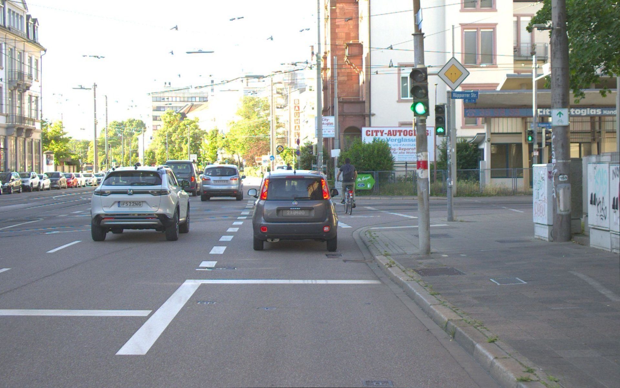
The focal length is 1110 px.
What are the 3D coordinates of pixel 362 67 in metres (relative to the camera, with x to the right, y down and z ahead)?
(3.83, -8.55, 77.78)

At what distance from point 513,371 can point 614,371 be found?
716mm

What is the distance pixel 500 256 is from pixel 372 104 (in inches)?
2173

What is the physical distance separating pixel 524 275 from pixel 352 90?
208ft

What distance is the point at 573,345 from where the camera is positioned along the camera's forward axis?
905cm

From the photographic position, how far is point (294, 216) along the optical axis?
20340 millimetres

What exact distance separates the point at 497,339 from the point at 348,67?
69080mm

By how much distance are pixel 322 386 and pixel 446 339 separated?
2534 mm

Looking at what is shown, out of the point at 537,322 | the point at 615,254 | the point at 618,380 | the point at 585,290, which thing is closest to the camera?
the point at 618,380

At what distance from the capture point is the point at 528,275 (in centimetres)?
1495

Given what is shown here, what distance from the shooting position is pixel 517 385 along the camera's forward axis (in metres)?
7.67

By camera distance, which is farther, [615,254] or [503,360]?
[615,254]

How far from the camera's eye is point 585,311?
11.2 meters

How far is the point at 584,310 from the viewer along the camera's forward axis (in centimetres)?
1130

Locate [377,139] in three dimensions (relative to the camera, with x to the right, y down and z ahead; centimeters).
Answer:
(410, -295, 6547)

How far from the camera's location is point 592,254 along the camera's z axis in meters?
17.5

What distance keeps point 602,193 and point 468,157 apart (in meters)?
48.1

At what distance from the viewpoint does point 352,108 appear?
72.7 metres

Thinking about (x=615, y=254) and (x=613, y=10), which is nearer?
(x=615, y=254)

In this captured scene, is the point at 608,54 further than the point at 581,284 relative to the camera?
Yes

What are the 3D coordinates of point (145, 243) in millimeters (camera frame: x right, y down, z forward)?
(-3300, 1075, 22516)

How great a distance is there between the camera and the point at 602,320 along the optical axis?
10390 mm

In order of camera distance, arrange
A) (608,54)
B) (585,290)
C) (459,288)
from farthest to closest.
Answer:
1. (608,54)
2. (459,288)
3. (585,290)
